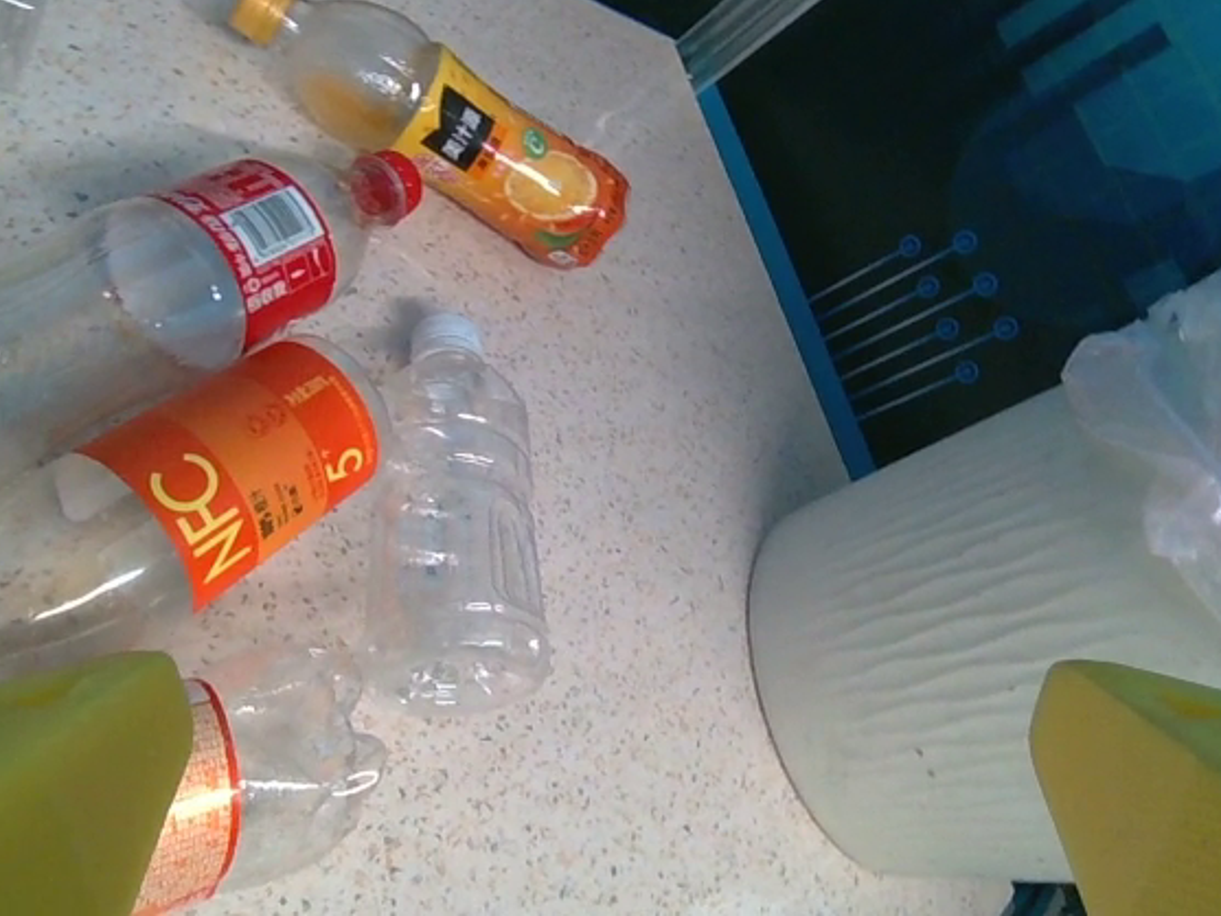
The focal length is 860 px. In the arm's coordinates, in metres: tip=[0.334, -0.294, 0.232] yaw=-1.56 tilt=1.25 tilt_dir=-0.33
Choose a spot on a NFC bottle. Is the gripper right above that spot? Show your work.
NFC bottle: at (191, 496)
Where the gripper would land: (21, 873)
Offset right in the picture ≈ -0.006 m, after correcting for the viewing angle (in raw pixels, the point is right of the landing spot)
Offset up in the picture ≈ 0.085 m
Picture right, in the arm's axes = (cos(yaw), sin(yaw)) = (cos(-1.56), sin(-1.56)) = (0.011, -1.000)
Picture up, in the arm's axes = (-sin(yaw), cos(yaw)) = (1.000, 0.011)
Move = offset right × picture right + offset up × picture up = -0.006 × (0.011, -1.000) + 0.085 × (1.000, 0.011) = (0.085, 0.007) m
Goal = tip + move = (0.334, -0.294) + (0.085, 0.007) = (0.419, -0.287) m
Distance to move = √(0.085² + 0.007²) = 0.085 m
Lined up (within 0.02 m)? 0.085 ≥ 0.02, so no
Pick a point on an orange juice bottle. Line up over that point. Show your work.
Orange juice bottle: at (470, 145)
Where the gripper would land: (21, 873)
Offset right in the picture ≈ 0.064 m
Offset up in the picture ≈ 0.301 m
Picture right, in the arm's axes = (cos(yaw), sin(yaw)) = (cos(-1.56), sin(-1.56)) = (0.011, -1.000)
Picture up, in the arm's axes = (-sin(yaw), cos(yaw)) = (1.000, 0.011)
Move = offset right × picture right + offset up × picture up = 0.064 × (0.011, -1.000) + 0.301 × (1.000, 0.011) = (0.302, -0.061) m
Goal = tip + move = (0.334, -0.294) + (0.302, -0.061) = (0.636, -0.355) m
Distance to move = √(0.302² + (-0.061)²) = 0.308 m
Lined up before the move (within 0.02 m)? 0.308 ≥ 0.02, so no
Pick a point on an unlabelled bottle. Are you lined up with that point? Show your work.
Unlabelled bottle: at (461, 522)
Where the gripper would land: (21, 873)
Offset right in the picture ≈ 0.079 m
Offset up in the picture ≈ 0.107 m
Picture right, in the arm's axes = (cos(yaw), sin(yaw)) = (cos(-1.56), sin(-1.56)) = (0.011, -1.000)
Picture up, in the arm's axes = (-sin(yaw), cos(yaw)) = (1.000, 0.011)
Move = offset right × picture right + offset up × picture up = 0.079 × (0.011, -1.000) + 0.107 × (1.000, 0.011) = (0.108, -0.078) m
Goal = tip + move = (0.334, -0.294) + (0.108, -0.078) = (0.442, -0.372) m
Distance to move = √(0.108² + (-0.078)²) = 0.133 m
Lined up (within 0.02 m)? 0.133 ≥ 0.02, so no
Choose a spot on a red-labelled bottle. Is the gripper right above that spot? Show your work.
Red-labelled bottle: at (169, 270)
Where the gripper would land: (21, 873)
Offset right in the picture ≈ -0.032 m, after correcting for the viewing angle (in raw pixels, the point is right of the landing spot)
Offset up in the picture ≈ 0.152 m
Picture right, in the arm's axes = (cos(yaw), sin(yaw)) = (cos(-1.56), sin(-1.56)) = (0.011, -1.000)
Picture up, in the arm's axes = (-sin(yaw), cos(yaw)) = (1.000, 0.011)
Move = offset right × picture right + offset up × picture up = -0.032 × (0.011, -1.000) + 0.152 × (1.000, 0.011) = (0.152, 0.034) m
Goal = tip + move = (0.334, -0.294) + (0.152, 0.034) = (0.486, -0.260) m
Distance to move = √(0.152² + 0.034²) = 0.156 m
Lined up (within 0.02 m)? 0.156 ≥ 0.02, so no
